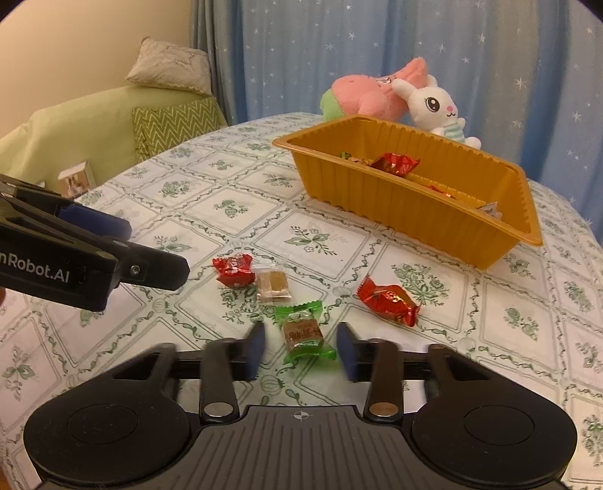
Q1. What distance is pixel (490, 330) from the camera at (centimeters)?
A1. approximately 17.2 cm

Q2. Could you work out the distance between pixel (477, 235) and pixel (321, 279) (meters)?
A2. approximately 0.137 m

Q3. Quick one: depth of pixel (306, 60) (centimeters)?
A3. approximately 85.2 cm

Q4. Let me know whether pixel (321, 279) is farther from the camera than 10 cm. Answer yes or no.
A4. yes

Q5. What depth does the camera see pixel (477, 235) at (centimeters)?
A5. approximately 20.2 cm

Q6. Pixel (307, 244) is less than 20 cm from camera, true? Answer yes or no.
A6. no

